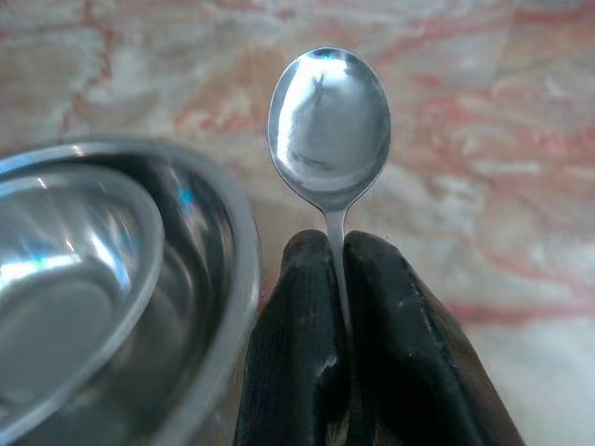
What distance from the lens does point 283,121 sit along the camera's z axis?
0.12 m

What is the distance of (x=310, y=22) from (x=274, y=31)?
42mm

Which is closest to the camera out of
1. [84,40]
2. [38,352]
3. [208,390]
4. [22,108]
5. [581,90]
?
[208,390]

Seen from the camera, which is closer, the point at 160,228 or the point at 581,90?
the point at 160,228

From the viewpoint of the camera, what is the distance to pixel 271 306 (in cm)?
7.0

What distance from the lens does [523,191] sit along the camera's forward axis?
19.9 cm

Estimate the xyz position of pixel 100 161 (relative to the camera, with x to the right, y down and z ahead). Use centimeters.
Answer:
(-9.2, -2.5, 17.6)

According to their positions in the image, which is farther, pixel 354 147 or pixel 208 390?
pixel 354 147

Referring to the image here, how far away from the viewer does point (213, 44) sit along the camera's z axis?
0.39 m

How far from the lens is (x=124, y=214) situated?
0.15m

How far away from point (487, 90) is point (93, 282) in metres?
0.29

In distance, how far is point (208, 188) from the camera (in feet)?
0.51

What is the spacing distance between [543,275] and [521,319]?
27 mm

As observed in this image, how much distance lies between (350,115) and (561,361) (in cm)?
11.9

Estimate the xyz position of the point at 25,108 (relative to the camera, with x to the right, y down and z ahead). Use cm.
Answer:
(-23.3, -9.2, 32.3)

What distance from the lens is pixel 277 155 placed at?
12.3 cm

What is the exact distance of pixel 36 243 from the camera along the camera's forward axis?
0.557ft

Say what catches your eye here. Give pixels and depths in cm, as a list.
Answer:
- silver spoon [330, 120]: 12.3 cm
